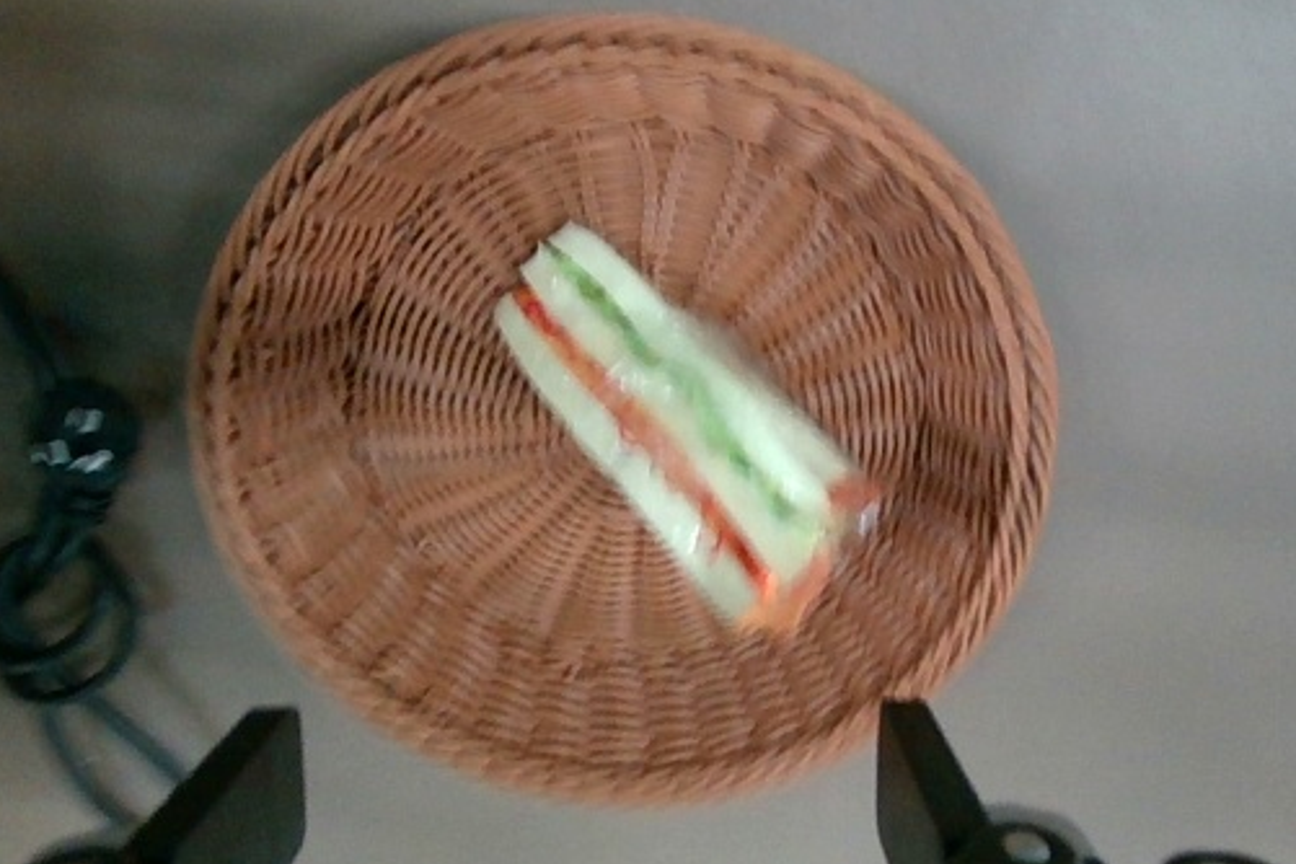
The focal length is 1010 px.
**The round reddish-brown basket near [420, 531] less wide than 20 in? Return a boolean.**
true

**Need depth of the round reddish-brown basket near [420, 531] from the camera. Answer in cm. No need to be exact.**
39 cm

